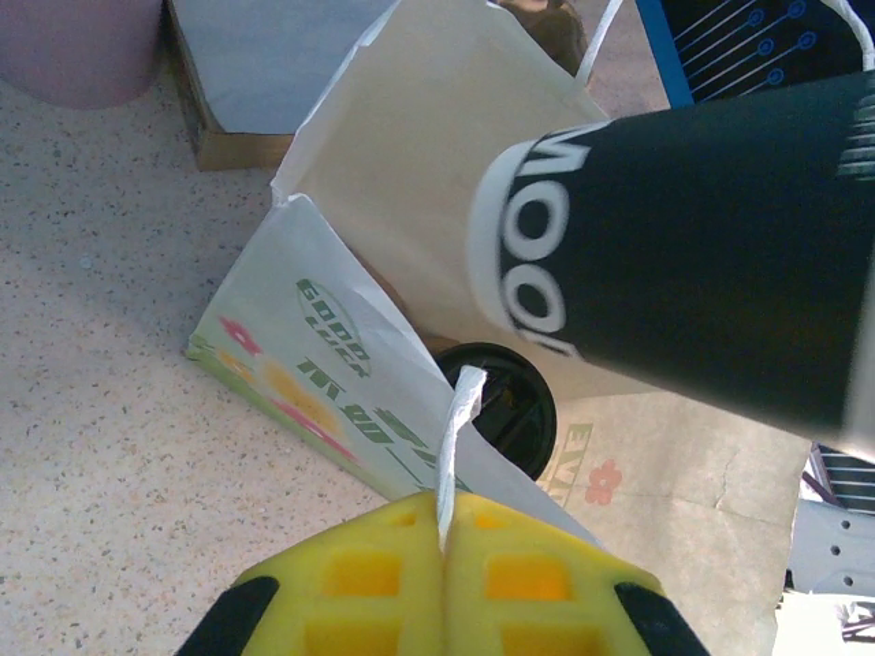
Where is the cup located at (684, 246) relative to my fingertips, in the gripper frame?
Right 0.047 meters, up 0.039 meters and forward 0.034 meters

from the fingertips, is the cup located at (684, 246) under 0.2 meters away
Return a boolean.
True

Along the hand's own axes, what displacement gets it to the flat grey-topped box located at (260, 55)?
Left 0.133 meters, up 0.075 meters and forward 0.351 meters

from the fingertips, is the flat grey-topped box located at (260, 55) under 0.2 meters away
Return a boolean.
False

